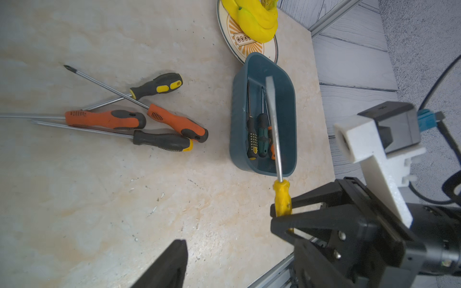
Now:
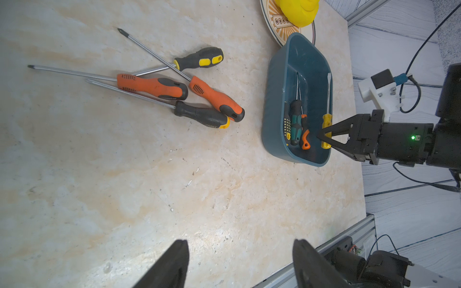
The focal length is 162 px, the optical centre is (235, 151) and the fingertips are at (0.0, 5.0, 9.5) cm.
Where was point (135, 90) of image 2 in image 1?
[87, 125]
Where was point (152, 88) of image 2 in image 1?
[105, 122]
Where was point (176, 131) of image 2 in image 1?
[137, 159]
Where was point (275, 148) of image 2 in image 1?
[242, 163]
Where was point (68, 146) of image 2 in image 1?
[12, 192]
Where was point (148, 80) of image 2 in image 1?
[101, 114]
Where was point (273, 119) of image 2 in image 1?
[237, 136]
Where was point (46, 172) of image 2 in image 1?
out of view
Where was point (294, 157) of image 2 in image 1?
[260, 171]
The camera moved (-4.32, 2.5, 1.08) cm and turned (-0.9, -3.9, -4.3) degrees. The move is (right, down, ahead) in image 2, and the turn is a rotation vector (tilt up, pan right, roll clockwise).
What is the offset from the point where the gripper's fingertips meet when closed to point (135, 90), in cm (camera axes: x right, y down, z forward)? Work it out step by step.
Same point in image 1: (87, 125)
Lens distortion: small
With the camera's turn undone = (87, 125) rotated by (0.9, 3.9, 4.3) degrees = (108, 114)
Parallax in x = 108 - 135 = -27 px
Pixels from centre = 108 - 235 = -127 px
Depth = (focal length · move right - pixels from centre · move ahead) / parallax = (162 · (-4.32) - (-127) · 1.08) / (-27) = (-699.84 - (-137.16)) / (-27) = -562.68 / (-27) = 20.8 cm
Right of the camera ≈ -12.9 cm
Down from the camera ≈ -7.4 cm
Offset = (right, down, depth) - fingertips = (-12.9, -7.4, 20.8) - (0.0, 5.0, 9.5) = (-12.9, -12.4, 11.3) cm
Between the fingers? no
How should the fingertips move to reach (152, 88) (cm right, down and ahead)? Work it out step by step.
Same point in image 1: (105, 122)
Lens distortion: small
With the camera's turn undone = (105, 122) rotated by (0.9, 3.9, 4.3) degrees = (124, 112)
Parallax in x = 124 - 152 = -28 px
Pixels from centre = 124 - 235 = -111 px
Depth = (focal length · move right - pixels from centre · move ahead) / parallax = (162 · (-4.32) - (-111) · 1.08) / (-28) = (-699.84 - (-119.88)) / (-28) = -579.96 / (-28) = 20.7 cm
Right of the camera ≈ -10.6 cm
Down from the camera ≈ -7.5 cm
Offset = (right, down, depth) - fingertips = (-10.6, -7.5, 20.7) - (0.0, 5.0, 9.5) = (-10.6, -12.5, 11.2) cm
Between the fingers? no
